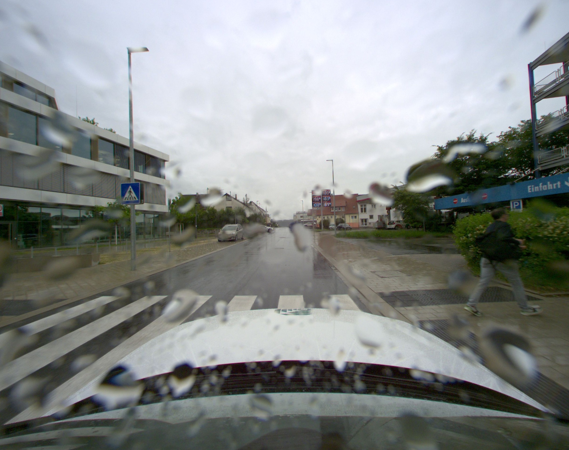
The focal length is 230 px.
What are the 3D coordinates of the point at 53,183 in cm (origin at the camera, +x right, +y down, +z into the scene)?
(-2342, -419, 2359)

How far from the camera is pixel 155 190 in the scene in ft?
27.7

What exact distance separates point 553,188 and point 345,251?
11824mm

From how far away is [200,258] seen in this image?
431 inches

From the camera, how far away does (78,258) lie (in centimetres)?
885

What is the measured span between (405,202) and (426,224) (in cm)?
305

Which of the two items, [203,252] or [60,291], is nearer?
[60,291]

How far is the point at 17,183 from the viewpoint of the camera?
21.1 metres

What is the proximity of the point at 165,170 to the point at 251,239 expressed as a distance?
1552 cm

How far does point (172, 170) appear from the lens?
8552 mm

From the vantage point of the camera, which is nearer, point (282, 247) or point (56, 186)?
point (282, 247)

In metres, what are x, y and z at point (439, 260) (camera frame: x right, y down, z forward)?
(5.37, 1.21, 7.73)

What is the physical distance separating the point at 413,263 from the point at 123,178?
35.4 meters

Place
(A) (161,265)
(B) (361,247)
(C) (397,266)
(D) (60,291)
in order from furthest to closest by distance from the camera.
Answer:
(B) (361,247), (A) (161,265), (C) (397,266), (D) (60,291)

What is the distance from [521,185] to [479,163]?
28.7 ft

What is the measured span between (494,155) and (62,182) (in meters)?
42.3

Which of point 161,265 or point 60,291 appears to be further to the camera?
point 161,265

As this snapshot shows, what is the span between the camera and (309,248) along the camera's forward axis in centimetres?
4333

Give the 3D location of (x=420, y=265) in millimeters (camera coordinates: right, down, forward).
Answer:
(4326, 1278, 7134)

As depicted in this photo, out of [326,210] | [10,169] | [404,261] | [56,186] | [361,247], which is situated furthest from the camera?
[326,210]

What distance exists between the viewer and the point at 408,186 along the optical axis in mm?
23715

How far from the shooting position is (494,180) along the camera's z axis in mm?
20800

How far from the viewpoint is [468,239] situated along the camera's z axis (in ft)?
11.5
